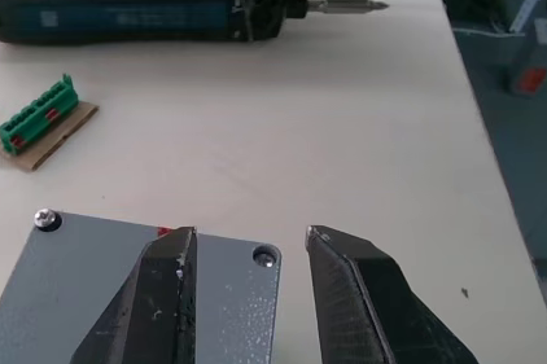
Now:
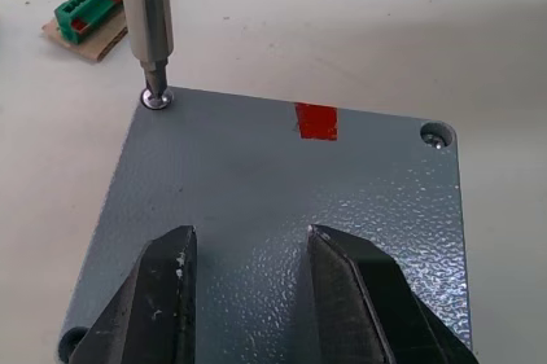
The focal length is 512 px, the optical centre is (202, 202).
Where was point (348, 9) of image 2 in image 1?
[251, 128]
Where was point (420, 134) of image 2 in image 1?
[253, 254]
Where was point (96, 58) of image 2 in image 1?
[31, 168]
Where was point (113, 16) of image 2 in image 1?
[48, 132]
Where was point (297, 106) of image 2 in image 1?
[159, 229]
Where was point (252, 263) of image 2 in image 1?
hidden
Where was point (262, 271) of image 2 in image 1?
out of view
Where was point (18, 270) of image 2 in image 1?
out of view
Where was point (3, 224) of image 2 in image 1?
out of view
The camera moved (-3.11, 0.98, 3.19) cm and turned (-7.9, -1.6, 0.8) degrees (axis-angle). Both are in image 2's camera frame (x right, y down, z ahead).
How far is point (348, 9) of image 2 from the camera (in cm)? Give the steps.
In image 1: (251, 128)
Lens distortion: small
Corrected for the turn = (251, 128) rotated by (7.9, 1.6, -0.8) degrees = (266, 53)
Parallax in x = 266 - 348 = -82 px
Pixels from centre = 266 - 202 = 64 px
Depth = (focal length * move right - pixels from centre * move ahead) / parallax = (512 * (-3.11) - 64 * 3.19) / (-82) = (-1592.32 - 204.16) / (-82) = -1796.48 / (-82) = 21.9 cm
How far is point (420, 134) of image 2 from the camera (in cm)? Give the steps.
In image 1: (253, 254)
Lens distortion: small
Corrected for the turn = (253, 254) rotated by (7.9, 1.6, -0.8) degrees = (267, 182)
Parallax in x = 267 - 420 = -153 px
Pixels from centre = 267 - 202 = 65 px
Depth = (focal length * move right - pixels from centre * move ahead) / parallax = (512 * (-3.11) - 65 * 3.19) / (-153) = (-1592.32 - 207.35) / (-153) = -1799.67 / (-153) = 11.8 cm
